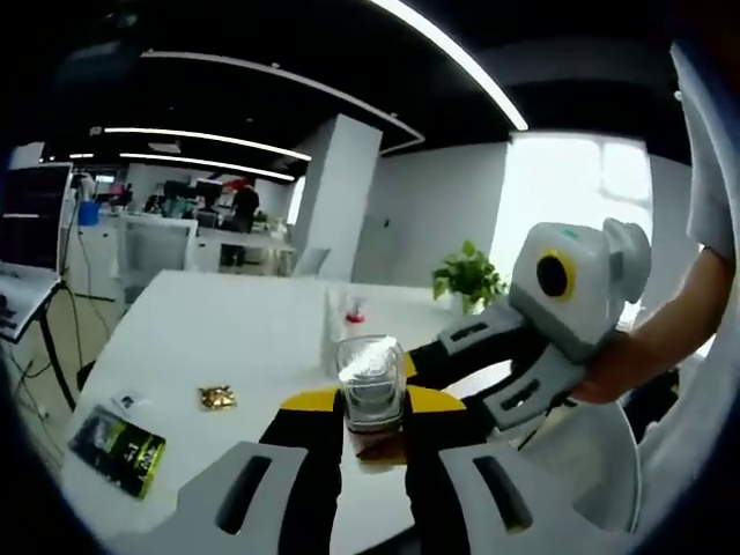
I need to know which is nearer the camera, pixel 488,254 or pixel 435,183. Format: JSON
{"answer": "pixel 488,254"}

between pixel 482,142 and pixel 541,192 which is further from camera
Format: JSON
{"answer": "pixel 482,142"}

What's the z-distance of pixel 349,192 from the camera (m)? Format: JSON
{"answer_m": 3.0}

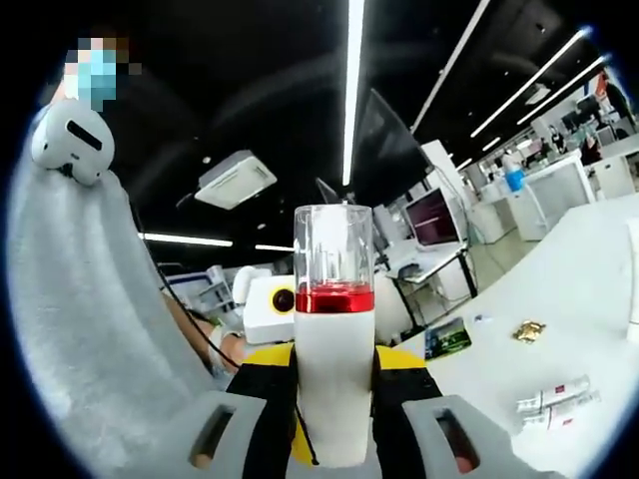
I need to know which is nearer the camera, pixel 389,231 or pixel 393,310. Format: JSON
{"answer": "pixel 393,310"}

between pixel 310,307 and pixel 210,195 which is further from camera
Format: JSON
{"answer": "pixel 210,195"}

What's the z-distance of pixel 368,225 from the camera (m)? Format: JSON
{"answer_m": 0.1}

